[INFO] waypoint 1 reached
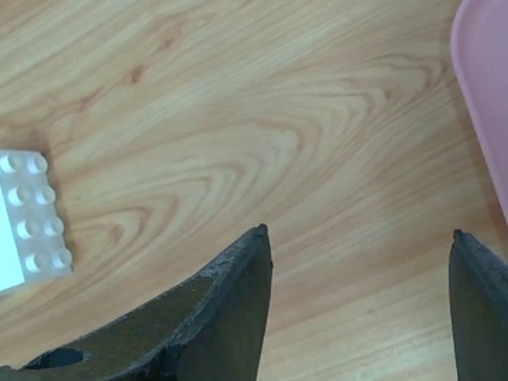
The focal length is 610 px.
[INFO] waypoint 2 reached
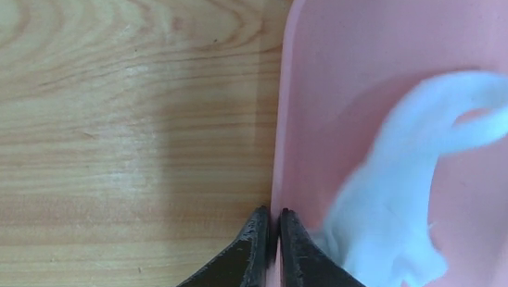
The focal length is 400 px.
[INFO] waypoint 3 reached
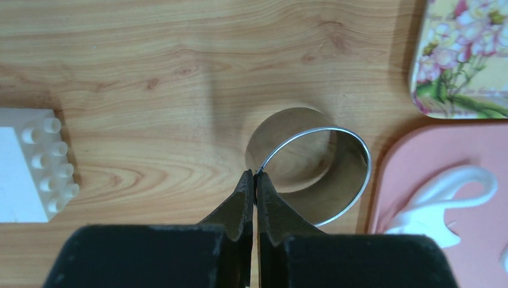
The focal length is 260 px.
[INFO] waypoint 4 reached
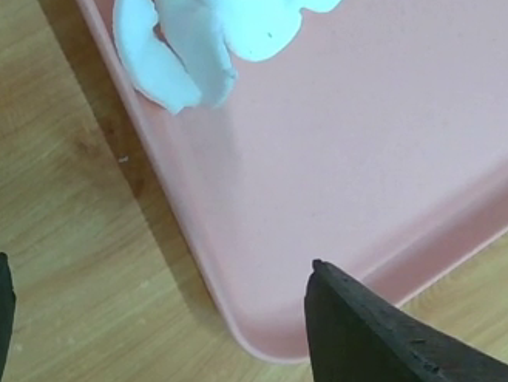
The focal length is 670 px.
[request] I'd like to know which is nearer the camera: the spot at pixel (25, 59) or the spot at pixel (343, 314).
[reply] spot at pixel (343, 314)
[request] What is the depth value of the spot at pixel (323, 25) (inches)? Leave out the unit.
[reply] 7.3
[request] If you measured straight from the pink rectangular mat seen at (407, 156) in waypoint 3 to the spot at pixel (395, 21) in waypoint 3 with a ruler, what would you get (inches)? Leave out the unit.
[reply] 3.6
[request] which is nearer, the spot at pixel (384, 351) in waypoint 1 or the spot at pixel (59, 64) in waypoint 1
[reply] spot at pixel (384, 351) in waypoint 1
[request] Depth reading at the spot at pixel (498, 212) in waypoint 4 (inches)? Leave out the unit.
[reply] 9.8
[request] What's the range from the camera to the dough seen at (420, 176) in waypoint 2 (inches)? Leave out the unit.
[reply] 5.8
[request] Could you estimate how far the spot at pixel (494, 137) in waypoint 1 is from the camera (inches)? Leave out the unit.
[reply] 9.4
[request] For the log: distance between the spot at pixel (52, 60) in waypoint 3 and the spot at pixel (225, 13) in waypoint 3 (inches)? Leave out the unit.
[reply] 4.2
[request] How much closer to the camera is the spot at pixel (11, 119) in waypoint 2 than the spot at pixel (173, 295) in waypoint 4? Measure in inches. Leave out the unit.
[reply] 2.6
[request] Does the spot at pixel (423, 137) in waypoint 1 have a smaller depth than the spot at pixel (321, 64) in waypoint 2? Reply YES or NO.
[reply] NO.
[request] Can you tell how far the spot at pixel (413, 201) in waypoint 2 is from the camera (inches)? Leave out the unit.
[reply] 5.9
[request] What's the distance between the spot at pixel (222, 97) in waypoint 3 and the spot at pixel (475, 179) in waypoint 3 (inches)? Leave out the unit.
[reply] 7.8
